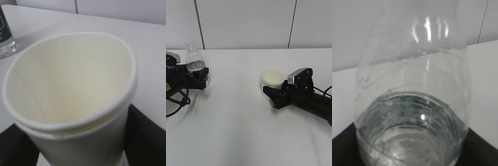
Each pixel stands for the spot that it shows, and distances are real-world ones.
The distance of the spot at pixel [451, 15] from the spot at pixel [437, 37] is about 2.4 inches.
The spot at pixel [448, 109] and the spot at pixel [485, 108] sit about 2.0 inches from each other.
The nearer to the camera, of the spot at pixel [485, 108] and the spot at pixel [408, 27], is the spot at pixel [485, 108].
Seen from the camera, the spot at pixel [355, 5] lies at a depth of 11.2 inches.
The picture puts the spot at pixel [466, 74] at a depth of 13.1 inches.
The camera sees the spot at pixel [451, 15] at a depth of 16.0 inches.
